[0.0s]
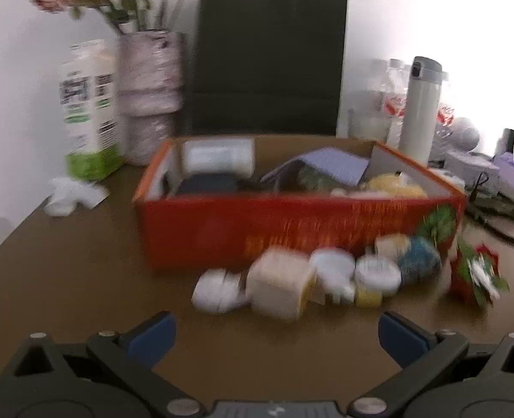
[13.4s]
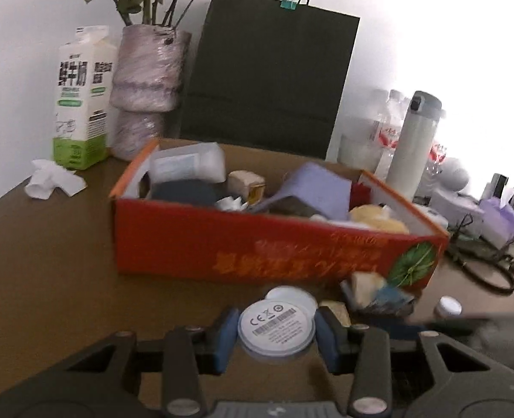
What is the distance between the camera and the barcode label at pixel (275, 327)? From where the picture was taken, the barcode label at pixel (275, 327) is about 12.9 centimetres away.
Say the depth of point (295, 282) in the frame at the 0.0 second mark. From where the picture was taken, point (295, 282) in the frame at the 0.0 second mark is about 21.9 centimetres away.
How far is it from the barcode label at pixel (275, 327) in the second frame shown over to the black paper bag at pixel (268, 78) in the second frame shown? Measured point to point, the barcode label at pixel (275, 327) in the second frame shown and the black paper bag at pixel (268, 78) in the second frame shown are 44.7 centimetres apart.
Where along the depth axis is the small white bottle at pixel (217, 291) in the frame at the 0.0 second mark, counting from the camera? The camera sees the small white bottle at pixel (217, 291) in the frame at the 0.0 second mark at a depth of 22.7 centimetres.
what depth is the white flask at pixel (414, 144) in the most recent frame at The estimated depth of the white flask at pixel (414, 144) in the most recent frame from the camera is 51.1 centimetres.
